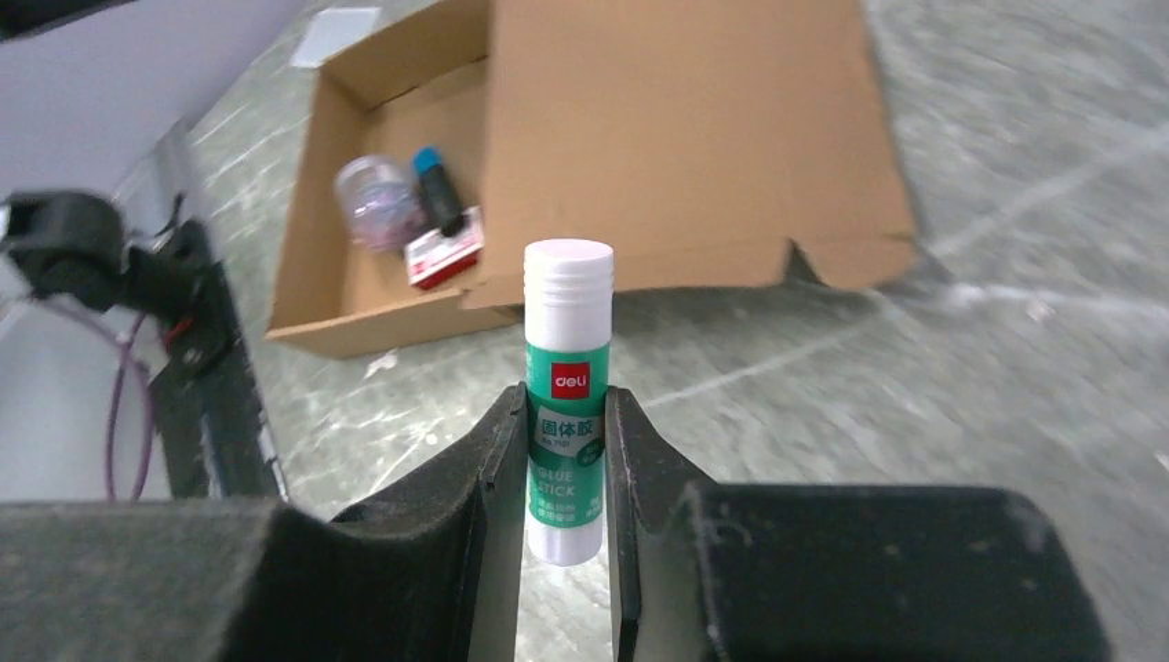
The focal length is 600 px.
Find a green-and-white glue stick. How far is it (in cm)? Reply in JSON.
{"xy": [567, 359], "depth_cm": 13.2}
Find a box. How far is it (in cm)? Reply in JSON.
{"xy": [662, 138], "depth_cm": 35.5}
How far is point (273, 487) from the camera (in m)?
0.470
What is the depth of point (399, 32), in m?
0.494
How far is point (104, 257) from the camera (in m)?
0.498
